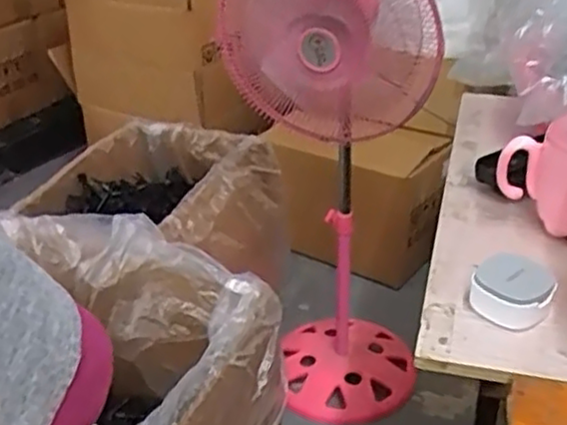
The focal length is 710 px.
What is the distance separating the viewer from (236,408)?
836mm

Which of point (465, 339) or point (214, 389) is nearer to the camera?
point (465, 339)

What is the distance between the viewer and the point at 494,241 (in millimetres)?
583

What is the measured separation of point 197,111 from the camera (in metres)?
1.881

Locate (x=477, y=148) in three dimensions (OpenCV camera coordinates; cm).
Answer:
(20.0, -6.6, 73.2)

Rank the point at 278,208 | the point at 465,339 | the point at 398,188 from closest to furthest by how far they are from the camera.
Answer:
the point at 465,339
the point at 278,208
the point at 398,188

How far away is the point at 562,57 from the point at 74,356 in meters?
0.506

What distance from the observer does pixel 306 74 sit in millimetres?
1081

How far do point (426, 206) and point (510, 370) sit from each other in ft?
3.884

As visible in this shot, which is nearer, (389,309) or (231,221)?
(231,221)

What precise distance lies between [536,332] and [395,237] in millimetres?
1211

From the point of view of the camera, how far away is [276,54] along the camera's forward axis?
1.098 metres

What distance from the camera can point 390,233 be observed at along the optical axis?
169.8 centimetres

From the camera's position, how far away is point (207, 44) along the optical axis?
178.1 centimetres

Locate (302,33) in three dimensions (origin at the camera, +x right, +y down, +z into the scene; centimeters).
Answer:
(2.9, -25.6, 104.2)

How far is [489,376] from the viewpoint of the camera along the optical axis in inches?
18.27

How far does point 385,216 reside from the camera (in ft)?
5.524

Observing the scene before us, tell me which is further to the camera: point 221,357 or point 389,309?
point 389,309

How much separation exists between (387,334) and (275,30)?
0.731 m

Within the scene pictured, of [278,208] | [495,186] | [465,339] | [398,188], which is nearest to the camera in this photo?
[465,339]

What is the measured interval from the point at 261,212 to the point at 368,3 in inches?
19.03

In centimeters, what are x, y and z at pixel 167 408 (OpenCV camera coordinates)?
(-12.8, 21.6, 77.7)

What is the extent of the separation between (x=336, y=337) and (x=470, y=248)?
927 mm
